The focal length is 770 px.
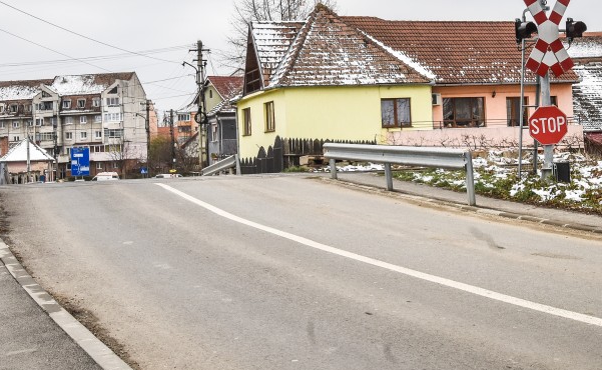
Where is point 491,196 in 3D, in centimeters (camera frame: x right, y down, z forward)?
(368, 22, 1502)

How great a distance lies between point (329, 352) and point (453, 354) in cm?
89

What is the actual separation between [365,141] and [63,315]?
2666 cm

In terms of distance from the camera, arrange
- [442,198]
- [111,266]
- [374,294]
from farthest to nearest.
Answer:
[442,198] → [111,266] → [374,294]

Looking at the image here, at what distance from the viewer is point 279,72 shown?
33542 mm

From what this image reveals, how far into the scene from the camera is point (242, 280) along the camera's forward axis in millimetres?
8411

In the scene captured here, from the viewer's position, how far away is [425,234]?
36.9 ft

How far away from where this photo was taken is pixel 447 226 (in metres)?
12.0

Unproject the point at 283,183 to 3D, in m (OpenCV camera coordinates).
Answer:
(-0.45, -0.04, 20.17)

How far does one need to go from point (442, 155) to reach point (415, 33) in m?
24.0

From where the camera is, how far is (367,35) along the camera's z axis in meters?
36.4

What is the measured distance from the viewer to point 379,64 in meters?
34.4

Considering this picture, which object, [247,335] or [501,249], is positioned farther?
[501,249]

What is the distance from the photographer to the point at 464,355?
5.45 m

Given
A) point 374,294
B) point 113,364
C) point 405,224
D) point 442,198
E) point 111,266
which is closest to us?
point 113,364

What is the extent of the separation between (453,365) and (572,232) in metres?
6.62

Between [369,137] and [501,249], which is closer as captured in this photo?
[501,249]

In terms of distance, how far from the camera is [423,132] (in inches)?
1297

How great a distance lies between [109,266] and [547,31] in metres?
9.26

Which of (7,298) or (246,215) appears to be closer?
(7,298)

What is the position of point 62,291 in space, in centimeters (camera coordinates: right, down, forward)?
(-260, 116, 840)

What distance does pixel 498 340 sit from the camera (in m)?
5.78

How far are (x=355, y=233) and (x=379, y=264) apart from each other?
8.09ft
